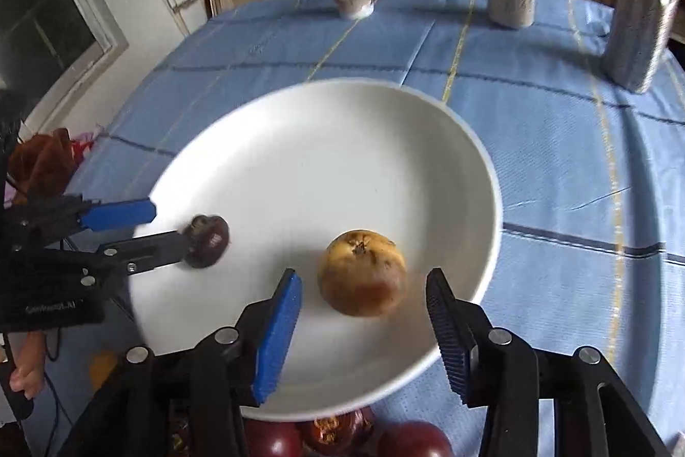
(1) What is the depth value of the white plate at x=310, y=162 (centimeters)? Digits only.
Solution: 24.6
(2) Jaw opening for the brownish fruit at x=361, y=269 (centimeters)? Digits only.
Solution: 4.2
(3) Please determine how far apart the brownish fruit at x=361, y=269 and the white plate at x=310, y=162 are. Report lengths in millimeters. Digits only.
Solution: 127
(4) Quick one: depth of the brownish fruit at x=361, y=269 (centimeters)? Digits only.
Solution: 14.2
